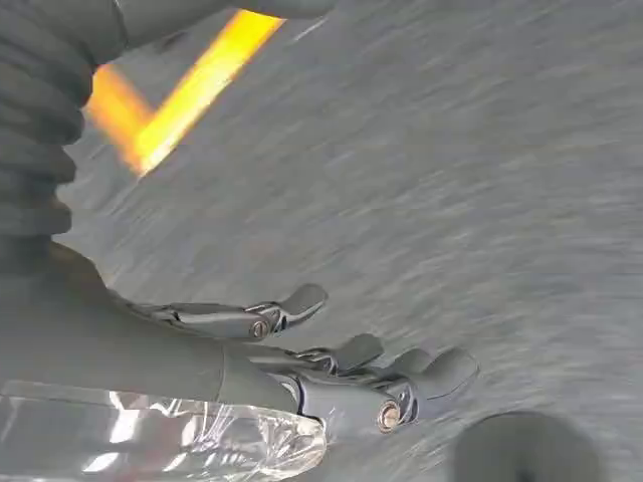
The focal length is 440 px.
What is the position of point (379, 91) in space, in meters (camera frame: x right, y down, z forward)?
(0.096, -0.246, 0.710)

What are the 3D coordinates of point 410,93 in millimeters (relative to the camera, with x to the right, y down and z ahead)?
(145, -239, 695)

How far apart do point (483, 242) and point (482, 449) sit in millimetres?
416

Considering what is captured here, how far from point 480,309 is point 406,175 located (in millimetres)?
273

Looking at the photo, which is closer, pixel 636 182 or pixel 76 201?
pixel 636 182

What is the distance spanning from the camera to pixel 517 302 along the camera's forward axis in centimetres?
72.5

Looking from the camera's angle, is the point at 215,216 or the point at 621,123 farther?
the point at 215,216

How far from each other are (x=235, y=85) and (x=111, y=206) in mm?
376

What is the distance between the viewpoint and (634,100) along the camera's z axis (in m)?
0.60

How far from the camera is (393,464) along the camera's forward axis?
0.89 metres

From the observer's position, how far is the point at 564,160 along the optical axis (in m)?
0.65

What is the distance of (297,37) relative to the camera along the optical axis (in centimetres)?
72.9

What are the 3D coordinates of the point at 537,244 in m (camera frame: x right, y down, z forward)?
(0.359, 0.006, 0.691)

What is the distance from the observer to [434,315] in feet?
2.55

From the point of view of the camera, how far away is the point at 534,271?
0.70m

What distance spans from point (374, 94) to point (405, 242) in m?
0.26

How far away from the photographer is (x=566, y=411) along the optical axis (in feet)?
2.44

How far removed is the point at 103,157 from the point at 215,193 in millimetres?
249

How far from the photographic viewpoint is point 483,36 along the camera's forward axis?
0.64m

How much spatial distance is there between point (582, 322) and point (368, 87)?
537 mm

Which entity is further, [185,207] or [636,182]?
[185,207]
